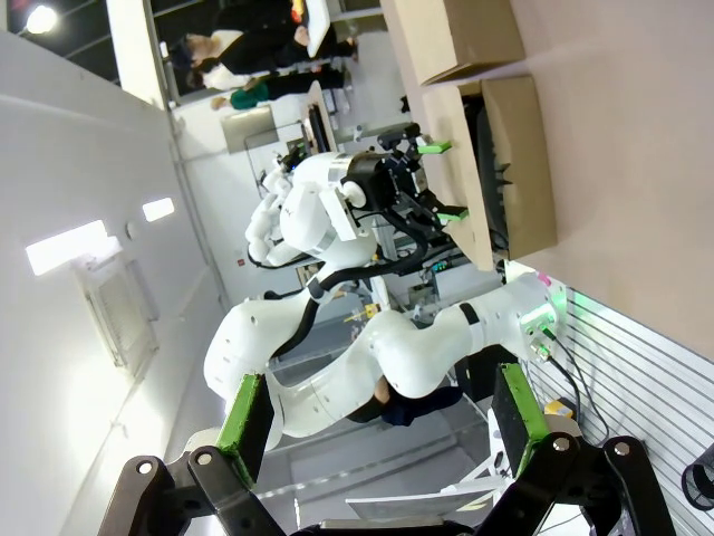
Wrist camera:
The surface at <562, 26> is how far from the camera? Tell me briefly.
Around 0.36m.
Estimate depth: the surface at <123, 377>. Tell me briefly.
It's roughly 2.38m from the lens.
Tell me the distance from the viewpoint to the surface at <541, 25>. Tell me briefly.
That's 0.39m.
What depth does the camera see the surface at <597, 490> at? Tell me briefly.
Its depth is about 0.08m.
